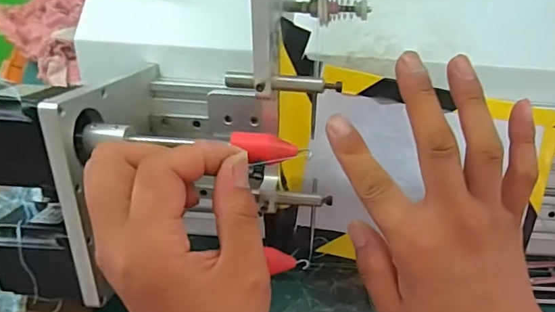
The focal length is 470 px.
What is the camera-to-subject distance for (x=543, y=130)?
33.1cm

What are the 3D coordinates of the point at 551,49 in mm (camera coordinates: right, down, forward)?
(227, -89, 370)

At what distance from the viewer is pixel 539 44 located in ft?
1.228

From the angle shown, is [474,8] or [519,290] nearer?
[519,290]

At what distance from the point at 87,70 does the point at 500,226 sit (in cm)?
34.7

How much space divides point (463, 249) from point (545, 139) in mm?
139

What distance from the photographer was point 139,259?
0.802 feet

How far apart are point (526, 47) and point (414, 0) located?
0.330 ft

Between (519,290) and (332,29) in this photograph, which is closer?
(519,290)

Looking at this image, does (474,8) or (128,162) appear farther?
(474,8)

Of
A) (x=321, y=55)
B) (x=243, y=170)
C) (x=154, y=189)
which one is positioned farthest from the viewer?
(x=321, y=55)

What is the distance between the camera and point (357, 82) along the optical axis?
0.357 metres

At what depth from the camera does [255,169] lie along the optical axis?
29.6cm

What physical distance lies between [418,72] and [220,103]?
0.523 ft

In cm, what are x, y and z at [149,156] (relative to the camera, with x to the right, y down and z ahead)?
(-6.3, 0.1, 26.1)

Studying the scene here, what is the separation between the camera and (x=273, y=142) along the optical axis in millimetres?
300

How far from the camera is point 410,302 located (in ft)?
0.891

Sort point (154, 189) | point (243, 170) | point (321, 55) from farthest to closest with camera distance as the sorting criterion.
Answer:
point (321, 55) → point (243, 170) → point (154, 189)

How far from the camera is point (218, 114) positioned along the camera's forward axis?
14.88 inches

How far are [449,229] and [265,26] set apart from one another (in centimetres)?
16.0

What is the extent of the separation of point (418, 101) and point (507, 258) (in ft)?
0.364

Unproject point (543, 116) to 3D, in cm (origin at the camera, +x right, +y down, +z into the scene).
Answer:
(20.1, -3.1, 33.4)

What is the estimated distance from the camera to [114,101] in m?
0.355
